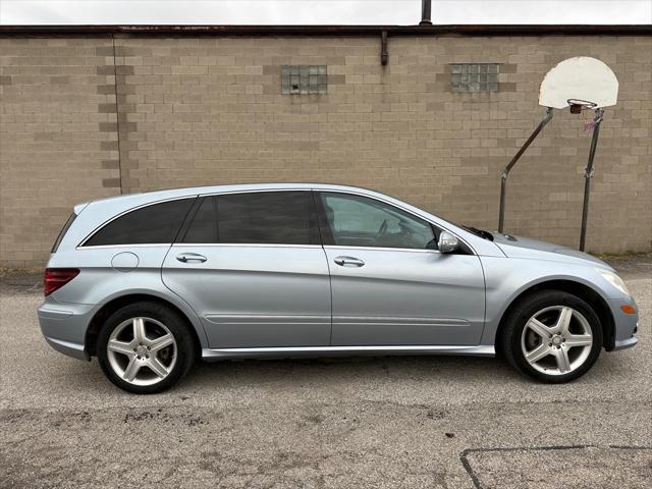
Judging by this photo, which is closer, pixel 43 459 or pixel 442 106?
pixel 43 459

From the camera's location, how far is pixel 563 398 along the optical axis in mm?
3654

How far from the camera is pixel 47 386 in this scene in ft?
13.2

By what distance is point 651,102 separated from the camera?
30.3 ft

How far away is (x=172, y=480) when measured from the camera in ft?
9.00

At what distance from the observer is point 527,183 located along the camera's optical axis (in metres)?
9.32

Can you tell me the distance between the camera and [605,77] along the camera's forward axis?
23.1ft

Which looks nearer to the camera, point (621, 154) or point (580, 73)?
point (580, 73)

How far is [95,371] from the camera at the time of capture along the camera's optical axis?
14.1ft

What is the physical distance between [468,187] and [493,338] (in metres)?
5.86

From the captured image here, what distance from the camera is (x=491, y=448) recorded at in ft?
9.88

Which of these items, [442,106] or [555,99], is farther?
[442,106]

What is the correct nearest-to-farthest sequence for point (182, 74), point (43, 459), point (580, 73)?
point (43, 459), point (580, 73), point (182, 74)

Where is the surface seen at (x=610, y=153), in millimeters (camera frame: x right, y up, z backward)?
(5131, 1643, -9336)

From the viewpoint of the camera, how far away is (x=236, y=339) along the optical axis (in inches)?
150

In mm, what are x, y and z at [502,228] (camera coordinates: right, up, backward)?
(3073, 275, -9008)

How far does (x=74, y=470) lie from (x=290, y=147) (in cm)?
702

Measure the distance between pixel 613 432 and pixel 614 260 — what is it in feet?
22.5

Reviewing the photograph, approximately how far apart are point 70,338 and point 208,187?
1.50 meters

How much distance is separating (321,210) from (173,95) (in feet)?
20.2

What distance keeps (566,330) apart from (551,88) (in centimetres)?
469

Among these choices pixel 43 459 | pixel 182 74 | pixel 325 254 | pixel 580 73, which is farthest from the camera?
pixel 182 74

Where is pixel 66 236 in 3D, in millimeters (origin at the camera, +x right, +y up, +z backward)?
(-1945, 57, -3887)
